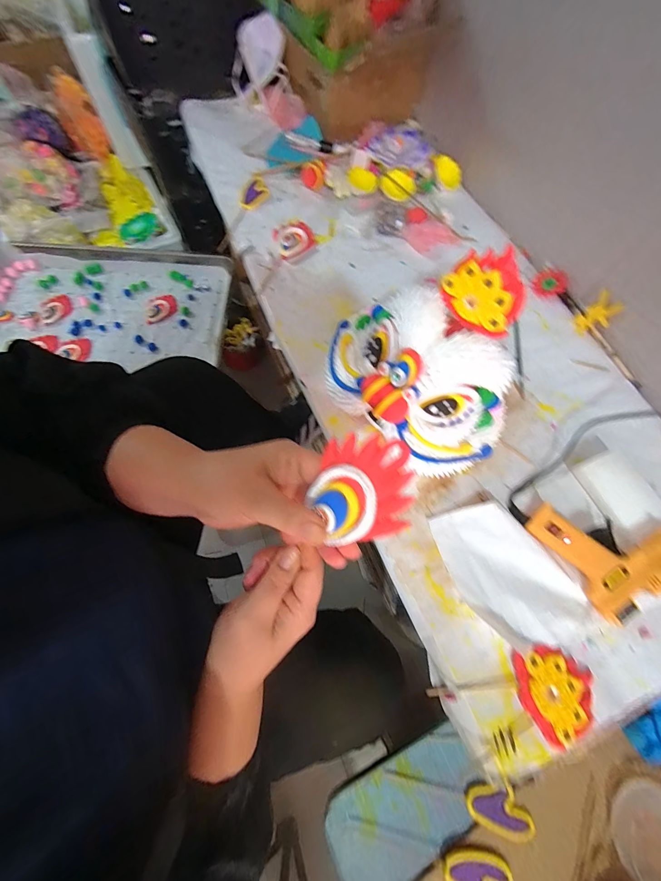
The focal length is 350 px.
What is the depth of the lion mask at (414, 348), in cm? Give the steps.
Edges: (465, 257), (465, 471)
Real span ≈ 23.5 cm
Apparent span = 471 − 257 = 214 px
Depth = focal length × real span / apparent span = 350 × 23.5 / 214 = 38.4 cm
